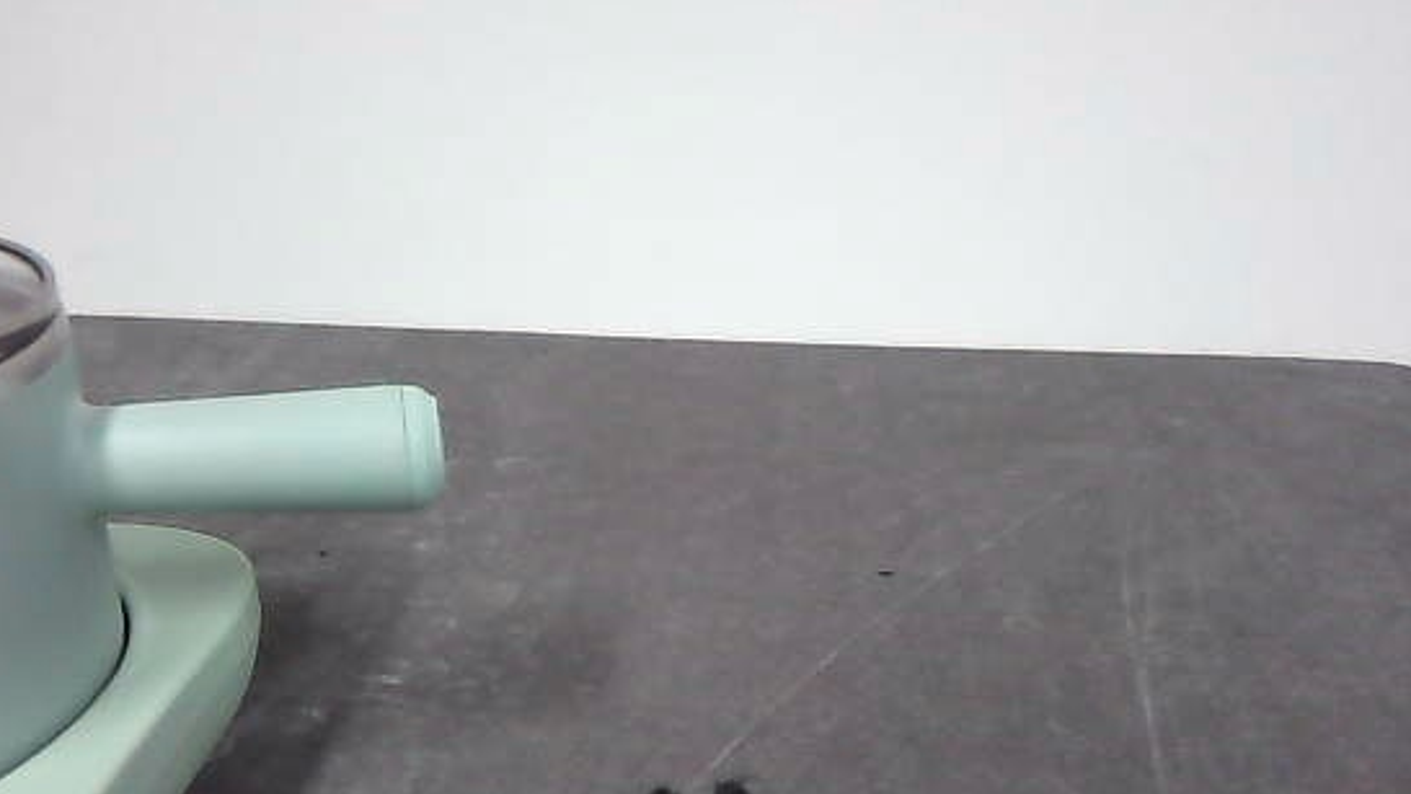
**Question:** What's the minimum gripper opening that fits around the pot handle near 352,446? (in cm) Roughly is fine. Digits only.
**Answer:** 3

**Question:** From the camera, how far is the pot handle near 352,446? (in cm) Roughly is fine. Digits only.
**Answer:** 28

